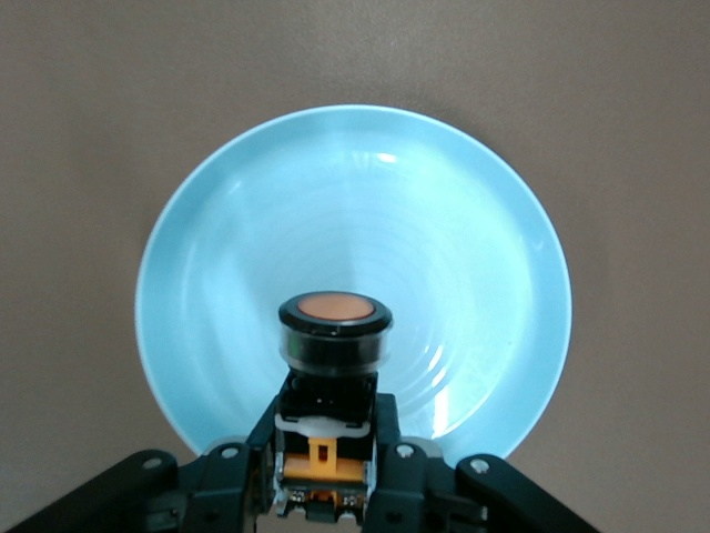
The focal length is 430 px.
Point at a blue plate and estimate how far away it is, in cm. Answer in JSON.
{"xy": [378, 202], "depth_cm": 18.8}
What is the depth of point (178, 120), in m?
0.181
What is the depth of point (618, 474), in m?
0.227
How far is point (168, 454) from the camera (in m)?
0.114
